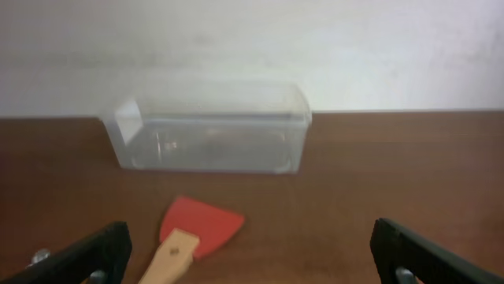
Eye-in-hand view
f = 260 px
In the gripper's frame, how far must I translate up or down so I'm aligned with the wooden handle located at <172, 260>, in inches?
5.9 inches down.

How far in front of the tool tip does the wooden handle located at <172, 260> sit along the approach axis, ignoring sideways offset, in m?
0.108 metres.

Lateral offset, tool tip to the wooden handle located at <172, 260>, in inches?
3.2 inches to the left.

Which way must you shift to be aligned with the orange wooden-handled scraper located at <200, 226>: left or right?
Left.

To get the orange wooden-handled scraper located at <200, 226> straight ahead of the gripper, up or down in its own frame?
Down.

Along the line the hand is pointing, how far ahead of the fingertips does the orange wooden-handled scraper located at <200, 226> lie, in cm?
15.7 centimetres.

